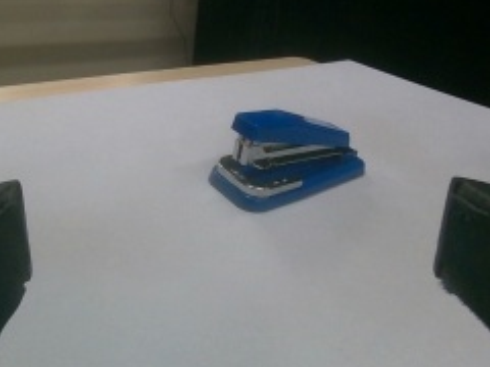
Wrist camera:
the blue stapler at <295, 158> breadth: 6.9 cm
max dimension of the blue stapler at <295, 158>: 11.0 cm
